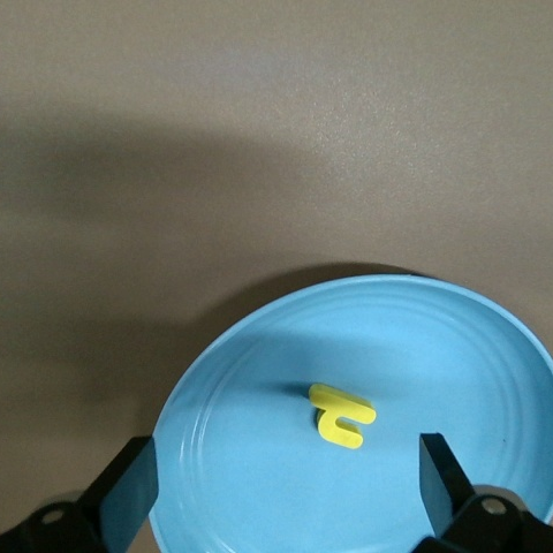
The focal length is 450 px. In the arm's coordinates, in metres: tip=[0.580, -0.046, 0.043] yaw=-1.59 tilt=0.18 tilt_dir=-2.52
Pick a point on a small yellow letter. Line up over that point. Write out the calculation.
Small yellow letter: pixel (334, 403)
Spot straight below the gripper: (283, 384)
Gap right in the image ≈ 0.023 m
Gap up in the image ≈ -0.008 m
Image right, in the arm's axes = (cos(yaw), sin(yaw)) = (cos(-1.59), sin(-1.59)) = (-0.019, -1.000)
Image up, in the arm's axes = (-sin(yaw), cos(yaw)) = (1.000, -0.019)
Move = gap right × image right + gap up × image up = 0.023 × (-0.019, -1.000) + (-0.008) × (1.000, -0.019) = (-0.008, -0.023) m
New position = tip + move = (0.580, -0.046) + (-0.008, -0.023) = (0.572, -0.069) m
Distance to move = √((-0.008)² + (-0.023)²) = 0.024 m
Lined up before the move (within 0.02 m)? 0.024 ≥ 0.02, so no
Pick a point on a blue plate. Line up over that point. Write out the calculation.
Blue plate: pixel (445, 363)
Spot straight below the gripper: (283, 384)
Gap right in the image ≈ 0.078 m
Gap up in the image ≈ 0.005 m
Image right, in the arm's axes = (cos(yaw), sin(yaw)) = (cos(-1.59), sin(-1.59)) = (-0.019, -1.000)
Image up, in the arm's axes = (-sin(yaw), cos(yaw)) = (1.000, -0.019)
Move = gap right × image right + gap up × image up = 0.078 × (-0.019, -1.000) + 0.005 × (1.000, -0.019) = (0.004, -0.078) m
New position = tip + move = (0.580, -0.046) + (0.004, -0.078) = (0.584, -0.124) m
Distance to move = √(0.004² + (-0.078)²) = 0.078 m
Lined up before the move (within 0.02 m)? 0.078 ≥ 0.02, so no
